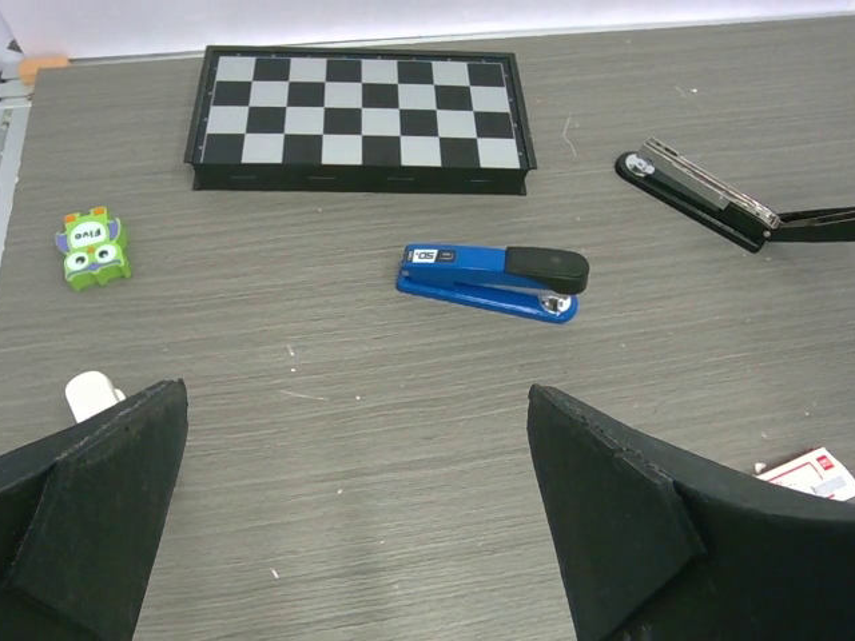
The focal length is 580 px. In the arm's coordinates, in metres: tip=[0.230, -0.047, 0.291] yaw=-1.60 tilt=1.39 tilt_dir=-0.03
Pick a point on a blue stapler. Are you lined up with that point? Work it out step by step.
Blue stapler: at (521, 281)
Where the gripper would land if lowered straight down: (349, 555)
Error right in the picture: about 0.131 m
Error up in the picture: about 0.195 m
Picture right, in the arm's axes = (cos(yaw), sin(yaw)) = (cos(-1.60), sin(-1.60)) = (-0.029, -1.000)
Picture up, in the arm's axes = (-sin(yaw), cos(yaw)) = (1.000, -0.029)
Move = error right * picture right + error up * picture up = 0.131 * (-0.029, -1.000) + 0.195 * (1.000, -0.029) = (0.191, -0.137) m
Goal = tip + move = (0.230, -0.047) + (0.191, -0.137) = (0.421, -0.184) m
Length of the move = sqrt(0.191^2 + (-0.137)^2) = 0.235 m
Lined up (within 0.02 m)? 0.235 >= 0.02, so no
